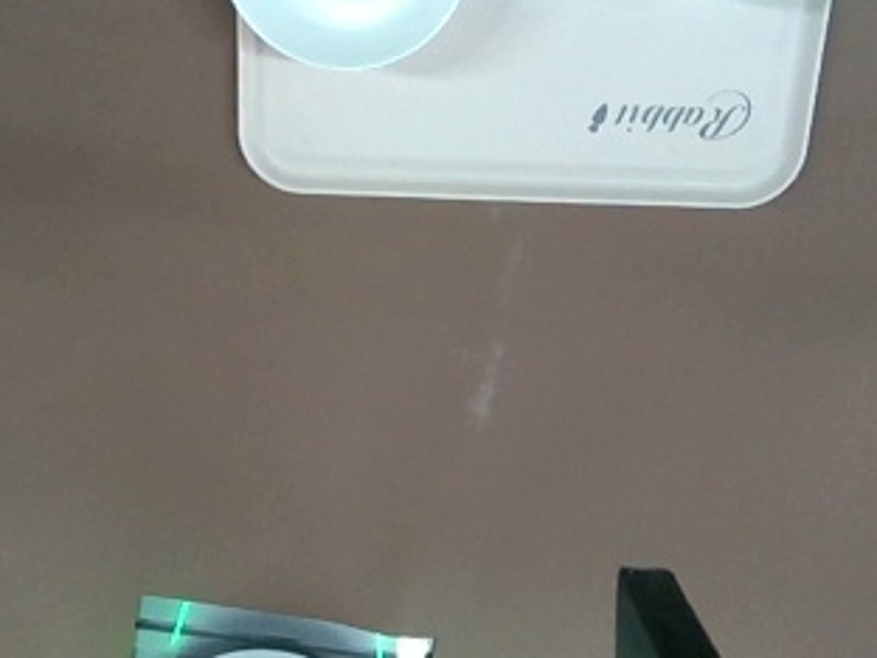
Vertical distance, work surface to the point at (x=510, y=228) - 0.0 cm
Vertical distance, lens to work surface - 57.4 cm
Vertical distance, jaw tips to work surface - 43.9 cm
